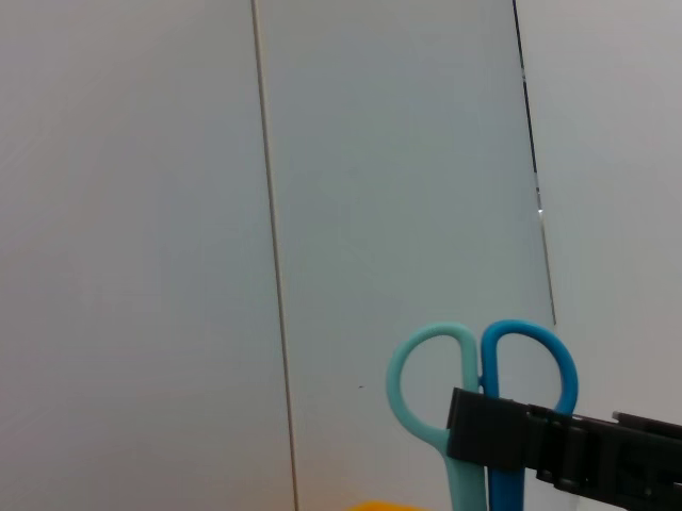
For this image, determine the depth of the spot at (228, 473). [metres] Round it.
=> 0.44 metres
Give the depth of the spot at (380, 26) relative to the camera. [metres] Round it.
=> 0.61 metres
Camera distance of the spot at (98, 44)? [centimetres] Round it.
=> 42 centimetres
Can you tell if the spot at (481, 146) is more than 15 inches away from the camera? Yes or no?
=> yes
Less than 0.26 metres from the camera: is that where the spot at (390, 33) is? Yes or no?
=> no
